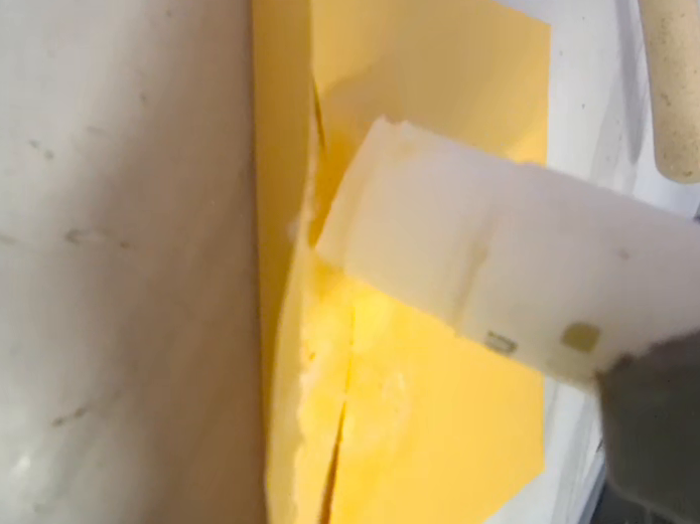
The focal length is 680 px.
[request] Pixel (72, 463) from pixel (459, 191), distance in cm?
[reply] 5.7 centimetres.
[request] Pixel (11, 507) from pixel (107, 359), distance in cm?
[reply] 1.7 centimetres.
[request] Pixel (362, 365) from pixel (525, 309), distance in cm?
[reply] 3.6 centimetres.
